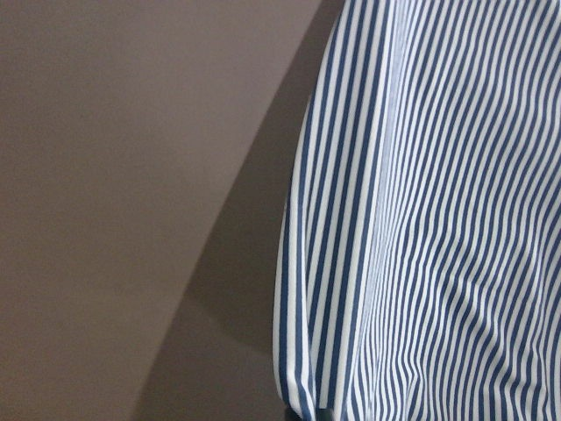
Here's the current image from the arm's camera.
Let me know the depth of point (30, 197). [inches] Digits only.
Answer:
8.3
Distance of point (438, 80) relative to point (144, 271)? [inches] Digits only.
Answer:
8.2
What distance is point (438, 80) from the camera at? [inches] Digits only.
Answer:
9.9
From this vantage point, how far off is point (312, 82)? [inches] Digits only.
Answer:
9.4
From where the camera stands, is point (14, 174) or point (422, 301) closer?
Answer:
point (14, 174)
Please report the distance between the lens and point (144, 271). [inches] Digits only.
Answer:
8.6
